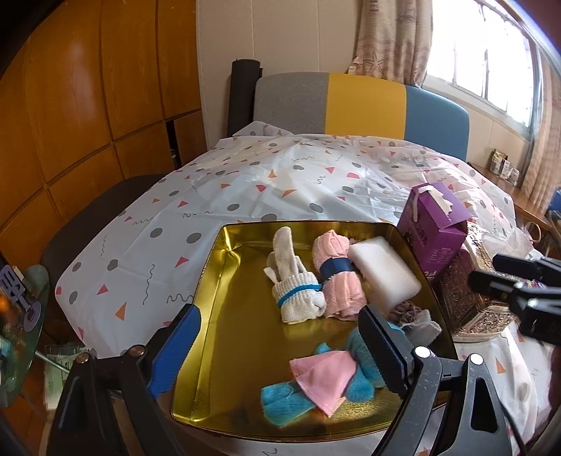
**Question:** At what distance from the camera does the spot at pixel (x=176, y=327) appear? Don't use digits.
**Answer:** Eight centimetres.

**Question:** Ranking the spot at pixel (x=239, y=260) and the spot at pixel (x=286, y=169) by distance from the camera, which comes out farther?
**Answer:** The spot at pixel (x=286, y=169).

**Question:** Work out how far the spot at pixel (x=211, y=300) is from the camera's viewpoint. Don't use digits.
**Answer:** Twenty-seven centimetres.

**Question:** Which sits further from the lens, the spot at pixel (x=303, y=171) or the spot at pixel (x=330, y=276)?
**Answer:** The spot at pixel (x=303, y=171).

